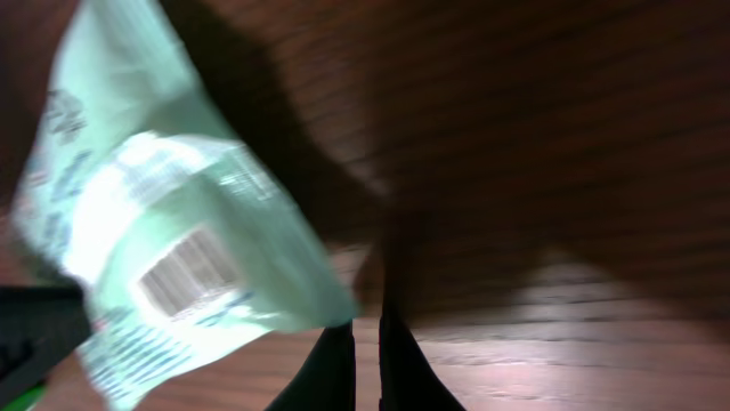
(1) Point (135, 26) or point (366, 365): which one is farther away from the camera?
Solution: Point (366, 365).
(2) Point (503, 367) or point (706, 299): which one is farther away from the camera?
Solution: Point (503, 367).
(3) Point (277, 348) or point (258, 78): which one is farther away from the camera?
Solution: Point (277, 348).
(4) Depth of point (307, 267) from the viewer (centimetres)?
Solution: 8.5 centimetres.
